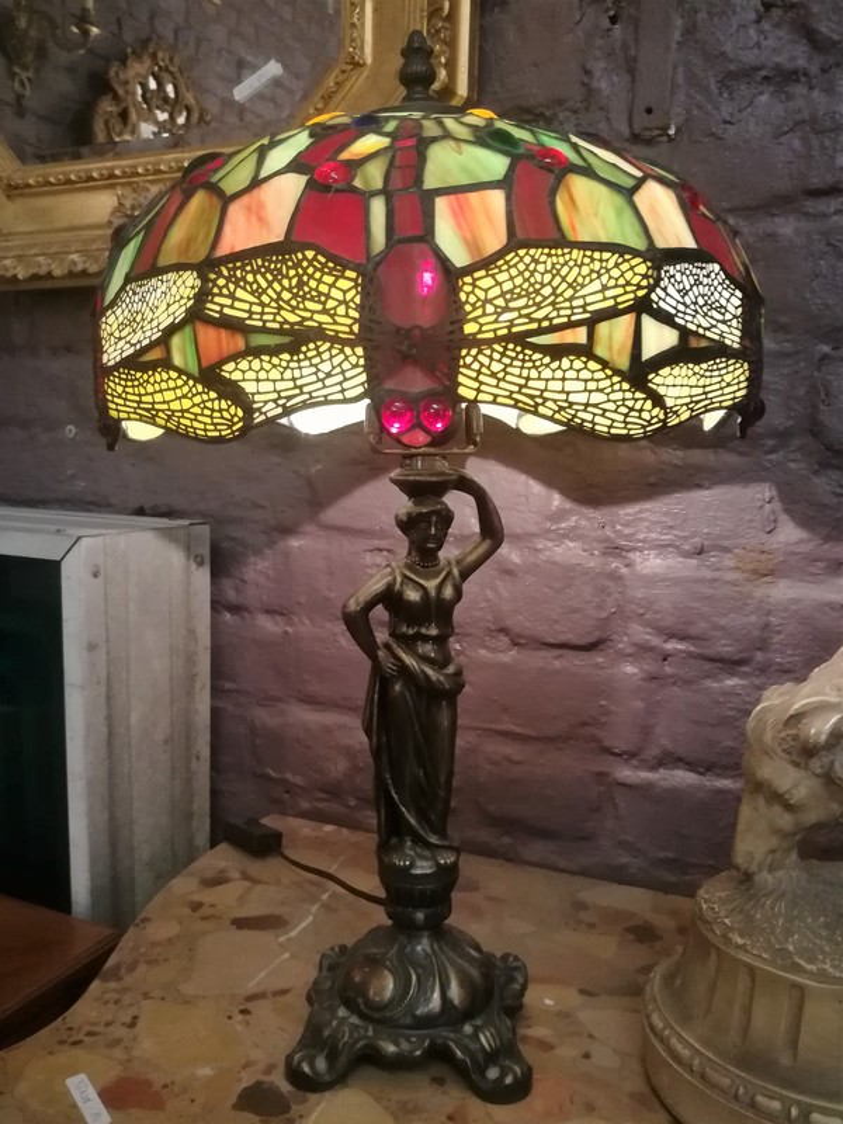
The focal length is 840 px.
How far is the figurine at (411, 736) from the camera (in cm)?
55.7
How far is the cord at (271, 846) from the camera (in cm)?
78.3
